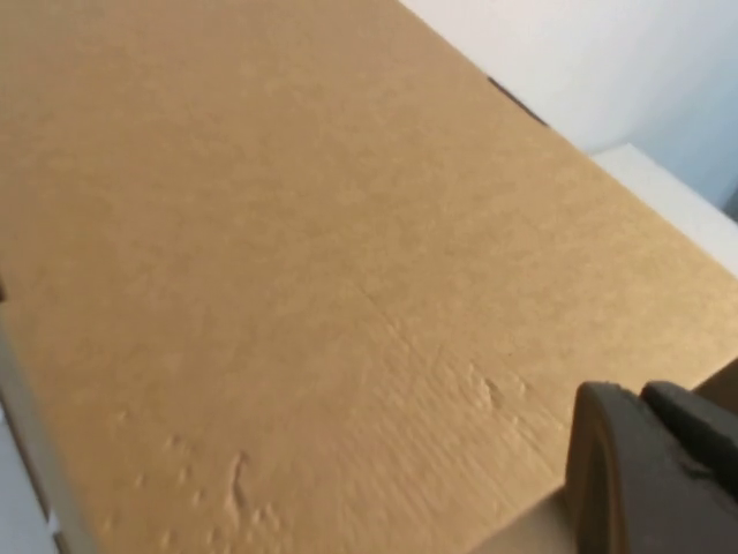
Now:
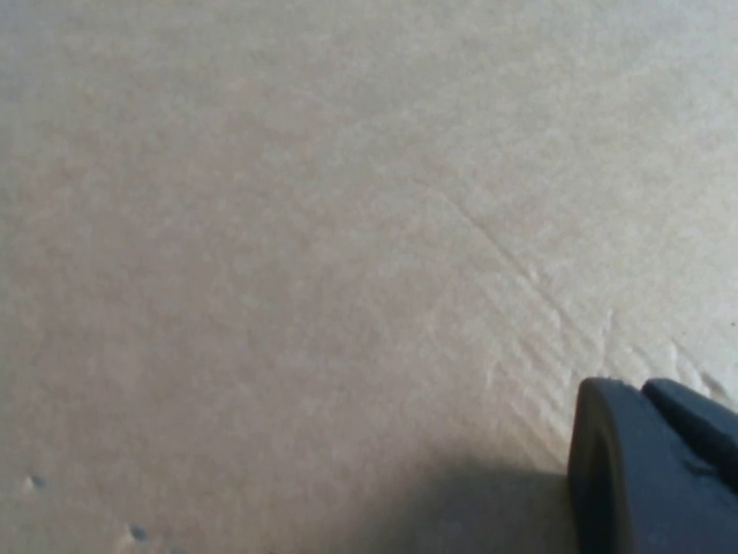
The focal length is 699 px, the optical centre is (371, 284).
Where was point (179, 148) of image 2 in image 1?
[205, 255]
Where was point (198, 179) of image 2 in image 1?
[215, 272]
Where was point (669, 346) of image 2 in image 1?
[469, 364]
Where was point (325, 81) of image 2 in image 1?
[289, 218]
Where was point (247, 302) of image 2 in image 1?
[237, 335]
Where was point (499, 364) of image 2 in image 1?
[371, 369]
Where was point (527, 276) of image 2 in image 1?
[393, 326]
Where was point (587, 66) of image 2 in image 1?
[448, 210]
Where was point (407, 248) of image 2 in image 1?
[327, 309]
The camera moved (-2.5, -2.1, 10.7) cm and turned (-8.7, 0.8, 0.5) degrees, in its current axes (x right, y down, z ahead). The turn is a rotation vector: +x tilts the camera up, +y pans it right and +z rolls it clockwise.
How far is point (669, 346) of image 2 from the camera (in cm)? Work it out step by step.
Match in image 1: (469, 364)
Lens distortion: small
With the camera's turn undone = (469, 364) rotated by (8.7, -0.8, -0.5) degrees = (459, 257)
Shift in x = 459 - 669 = -210 px
Pixels from centre = 459 - 371 = 88 px
Depth = (focal length * move right - pixels from centre * move ahead) / shift = (699 * (-2.5) - 88 * 10.7) / (-210) = (-1747.5 - 941.6) / (-210) = -2689.1 / (-210) = 12.8 cm
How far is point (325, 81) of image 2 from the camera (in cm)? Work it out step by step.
Match in image 1: (289, 218)
Lens distortion: small
With the camera's turn undone = (289, 218) rotated by (8.7, -0.8, -0.5) degrees = (276, 109)
Shift in x = 276 - 325 = -49 px
Pixels from centre = 276 - 371 = -95 px
Depth = (focal length * move right - pixels from centre * move ahead) / shift = (699 * (-2.5) - (-95) * 10.7) / (-49) = (-1747.5 - (-1016.5)) / (-49) = -731 / (-49) = 14.9 cm
